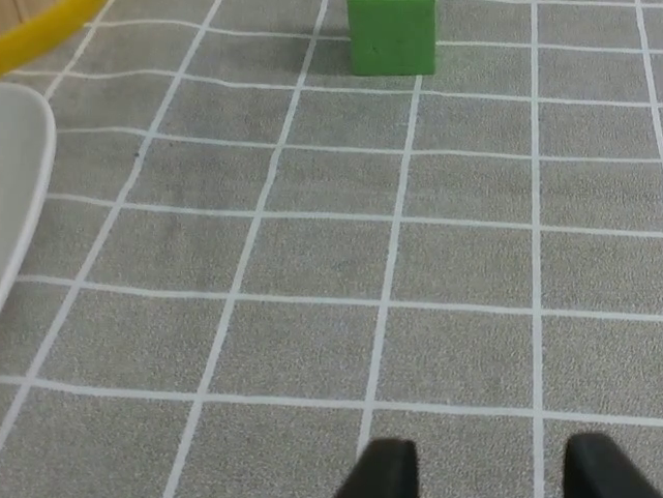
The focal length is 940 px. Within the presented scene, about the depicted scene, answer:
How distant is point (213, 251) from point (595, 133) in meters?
0.15

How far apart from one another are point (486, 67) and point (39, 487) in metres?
0.24

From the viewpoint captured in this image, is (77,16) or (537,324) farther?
(77,16)

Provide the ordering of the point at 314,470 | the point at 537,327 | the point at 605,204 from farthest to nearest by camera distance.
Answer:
the point at 605,204 > the point at 537,327 > the point at 314,470

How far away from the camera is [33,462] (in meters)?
0.26

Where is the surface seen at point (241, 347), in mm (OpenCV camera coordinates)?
(-27, 29, 285)

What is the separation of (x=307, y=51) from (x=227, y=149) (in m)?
0.07

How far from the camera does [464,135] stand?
35.8 cm

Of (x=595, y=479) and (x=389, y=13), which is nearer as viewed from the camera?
(x=595, y=479)

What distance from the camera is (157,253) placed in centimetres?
31.9

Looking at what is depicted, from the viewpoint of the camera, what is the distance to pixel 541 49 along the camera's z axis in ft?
1.32

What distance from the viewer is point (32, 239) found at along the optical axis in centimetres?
32.8

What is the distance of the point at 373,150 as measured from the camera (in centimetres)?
35.4

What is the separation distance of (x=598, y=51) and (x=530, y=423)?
20.4 cm

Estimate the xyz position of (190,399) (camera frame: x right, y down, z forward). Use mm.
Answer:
(-39, 43, 273)

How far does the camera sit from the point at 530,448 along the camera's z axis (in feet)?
0.82

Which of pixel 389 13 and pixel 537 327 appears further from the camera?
pixel 389 13

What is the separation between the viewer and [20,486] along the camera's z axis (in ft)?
0.84

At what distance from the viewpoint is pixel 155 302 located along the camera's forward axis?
301 millimetres

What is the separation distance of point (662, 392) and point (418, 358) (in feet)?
0.24

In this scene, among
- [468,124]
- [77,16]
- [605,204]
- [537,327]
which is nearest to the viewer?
[537,327]

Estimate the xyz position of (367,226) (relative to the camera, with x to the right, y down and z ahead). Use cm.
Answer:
(1.2, -0.8, 32.2)

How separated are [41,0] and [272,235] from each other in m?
0.16
